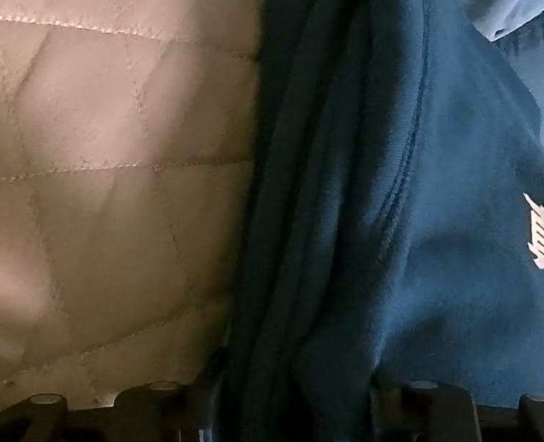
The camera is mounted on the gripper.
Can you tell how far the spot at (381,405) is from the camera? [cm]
Looks like 10.7 cm.
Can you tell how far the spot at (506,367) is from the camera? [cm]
Looks like 17.7 cm.
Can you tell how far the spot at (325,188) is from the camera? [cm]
Looks like 16.3 cm.
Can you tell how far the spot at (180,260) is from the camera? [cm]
Looks like 15.8 cm.
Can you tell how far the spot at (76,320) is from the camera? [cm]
Looks like 12.4 cm.
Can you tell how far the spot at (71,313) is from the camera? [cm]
Looks like 12.4 cm.
